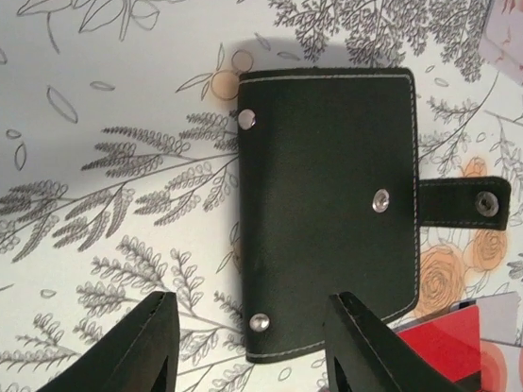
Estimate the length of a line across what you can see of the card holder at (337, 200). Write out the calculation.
Actual size: about 9.9 cm
Edge pixels: (239, 217), (508, 208)
Size in the image = sqrt((508 - 239)^2 + (217 - 208)^2) = 269 px
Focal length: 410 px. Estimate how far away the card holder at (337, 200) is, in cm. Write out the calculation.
Distance = focal length * actual size / size in the image = 410 * 9.9 / 269 = 15.1 cm
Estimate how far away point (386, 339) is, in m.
0.067
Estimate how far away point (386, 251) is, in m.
0.166
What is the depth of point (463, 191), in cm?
16.0
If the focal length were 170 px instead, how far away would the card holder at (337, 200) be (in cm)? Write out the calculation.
Distance = focal length * actual size / size in the image = 170 * 9.9 / 269 = 6.3 cm
